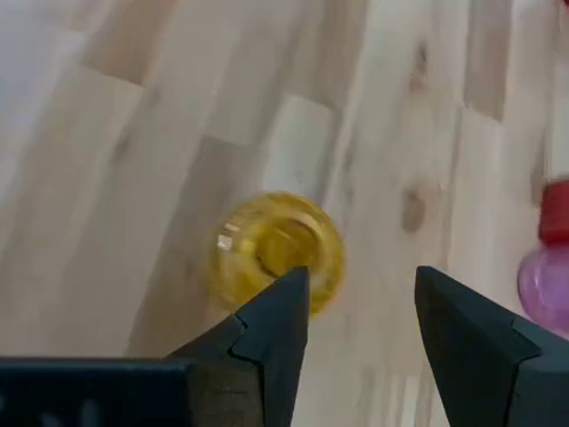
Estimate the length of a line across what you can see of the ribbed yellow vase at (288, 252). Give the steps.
Physical size ≈ 5.6 cm
Edges: (212, 249), (342, 255)
Size in the image = √((342 - 212)² + (255 - 249)²) = 130 px
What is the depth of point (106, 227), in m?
0.216
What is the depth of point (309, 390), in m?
0.227
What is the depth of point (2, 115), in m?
0.214
